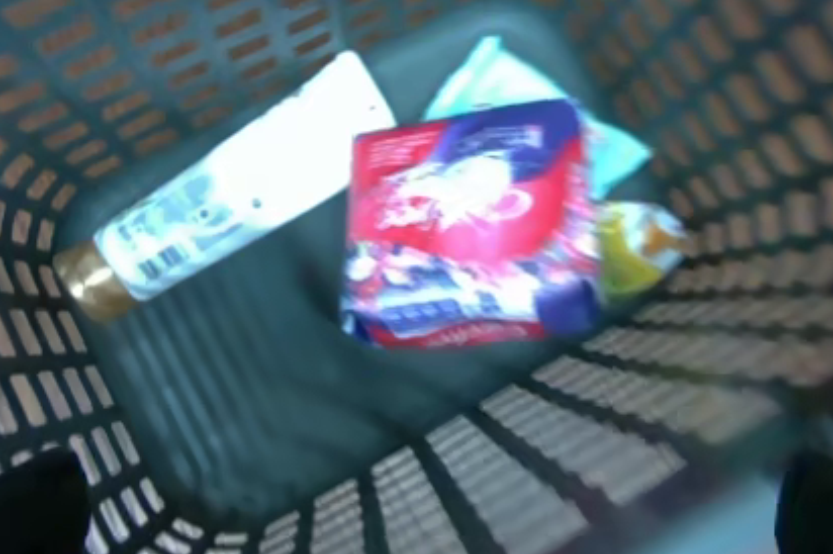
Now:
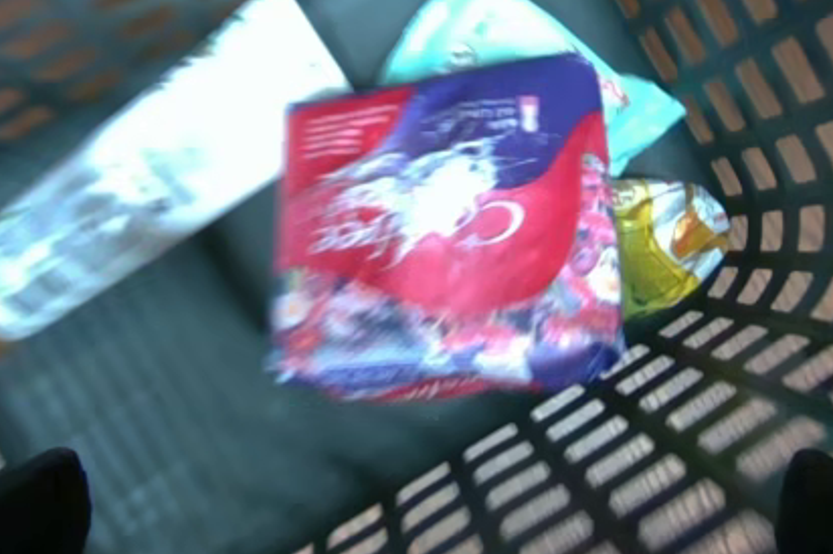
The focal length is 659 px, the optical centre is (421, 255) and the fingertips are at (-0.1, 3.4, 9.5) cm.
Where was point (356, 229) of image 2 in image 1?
[410, 211]
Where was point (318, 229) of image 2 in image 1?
[382, 212]
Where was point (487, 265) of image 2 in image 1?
[505, 232]
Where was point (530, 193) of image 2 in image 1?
[536, 185]
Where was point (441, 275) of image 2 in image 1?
[472, 240]
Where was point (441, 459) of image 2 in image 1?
[460, 412]
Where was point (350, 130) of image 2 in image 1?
[403, 149]
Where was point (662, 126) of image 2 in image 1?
[631, 163]
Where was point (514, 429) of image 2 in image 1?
[519, 388]
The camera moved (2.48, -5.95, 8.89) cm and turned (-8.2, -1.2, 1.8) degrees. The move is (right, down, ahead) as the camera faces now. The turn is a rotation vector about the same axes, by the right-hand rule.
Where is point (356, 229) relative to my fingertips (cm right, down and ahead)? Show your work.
In image 1: (410, 211)
Lens distortion: small
With the camera's turn undone = (410, 211) rotated by (8.2, 1.2, -1.8) degrees = (421, 115)
Disparity in y = 115 - 229 = -114 px
Pixels from centre = 115 - 255 = -140 px
Depth = (focal length * move down - pixels from centre * move ahead) / disparity = (659 * (-5.95) - (-140) * 8.89) / (-114) = (-3921.05 - (-1244.6)) / (-114) = -2676.45 / (-114) = 23.5 cm
Right of the camera = (x - centre x) * depth / focal length = (356 - 421) * 23.5 / 659 = -2.3 cm
Down from the camera = (y - centre y) * depth / focal length = (229 - 255) * 23.5 / 659 = -0.9 cm
From the fingertips = (right, down, depth) - fingertips = (-2.3, -0.9, 23.5) - (-0.1, 3.4, 9.5) = (-2.2, -4.3, 14.0) cm
Between the fingers? no
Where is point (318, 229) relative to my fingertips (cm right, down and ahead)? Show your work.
In image 1: (382, 212)
Lens distortion: small
With the camera's turn undone = (382, 212) rotated by (8.2, 1.2, -1.8) degrees = (392, 117)
Disparity in y = 117 - 229 = -112 px
Pixels from centre = 117 - 255 = -138 px
Depth = (focal length * move down - pixels from centre * move ahead) / disparity = (659 * (-5.95) - (-138) * 8.89) / (-112) = (-3921.05 - (-1226.82)) / (-112) = -2694.23 / (-112) = 24.1 cm
Right of the camera = (x - centre x) * depth / focal length = (318 - 421) * 24.1 / 659 = -3.8 cm
Down from the camera = (y - centre y) * depth / focal length = (229 - 255) * 24.1 / 659 = -1.0 cm
From the fingertips = (right, down, depth) - fingertips = (-3.8, -1.0, 24.1) - (-0.1, 3.4, 9.5) = (-3.7, -4.4, 14.6) cm
Between the fingers? no
